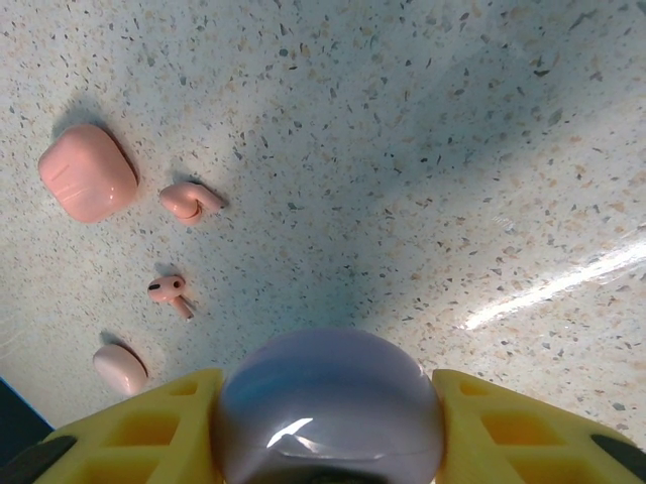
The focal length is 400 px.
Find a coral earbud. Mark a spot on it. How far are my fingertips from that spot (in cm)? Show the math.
Where the fingertips would meet: pixel (330, 392), depth ~ 9.3 cm
Coral earbud: pixel (185, 197), depth ~ 18.2 cm
Forward = object depth - fingertip depth = 18.2 - 9.3 = 8.9 cm
Right of the fingertips ~ -6.6 cm
Down from the fingertips ~ -5.7 cm
Distance = sqrt(forward**2 + right**2 + down**2) = sqrt(8.9**2 + (-6.6)**2 + (-5.7)**2) = 12.5 cm
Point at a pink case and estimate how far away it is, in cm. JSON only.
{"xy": [84, 168], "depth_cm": 19.0}
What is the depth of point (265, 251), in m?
0.19
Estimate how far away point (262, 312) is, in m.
0.21
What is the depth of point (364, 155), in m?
0.14
